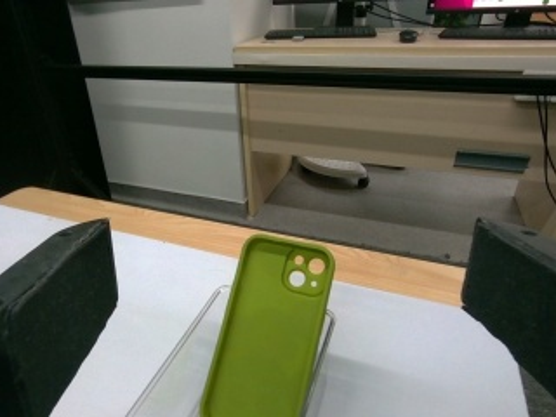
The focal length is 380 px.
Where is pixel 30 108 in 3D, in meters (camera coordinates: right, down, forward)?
(-0.990, -0.399, 1.438)

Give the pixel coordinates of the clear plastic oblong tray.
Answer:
[185,365]

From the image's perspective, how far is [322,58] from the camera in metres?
1.276

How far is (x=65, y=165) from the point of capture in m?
1.543

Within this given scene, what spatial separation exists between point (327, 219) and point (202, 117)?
2.379 feet

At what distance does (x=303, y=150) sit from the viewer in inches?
60.35

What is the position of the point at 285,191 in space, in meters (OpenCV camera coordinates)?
(0.037, -0.087, 2.004)

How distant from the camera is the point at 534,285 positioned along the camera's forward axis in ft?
0.249

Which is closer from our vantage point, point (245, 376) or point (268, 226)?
point (245, 376)

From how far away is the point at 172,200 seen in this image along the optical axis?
187.2 cm

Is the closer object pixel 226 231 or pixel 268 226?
pixel 226 231

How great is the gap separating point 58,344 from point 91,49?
1838 millimetres

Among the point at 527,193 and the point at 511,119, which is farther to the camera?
the point at 527,193

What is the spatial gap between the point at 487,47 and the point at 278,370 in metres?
1.229

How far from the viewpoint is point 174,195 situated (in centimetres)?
185.1

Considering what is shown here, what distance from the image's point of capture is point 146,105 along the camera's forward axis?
1638 millimetres

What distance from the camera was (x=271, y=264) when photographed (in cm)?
30.7

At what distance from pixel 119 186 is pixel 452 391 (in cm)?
194.0
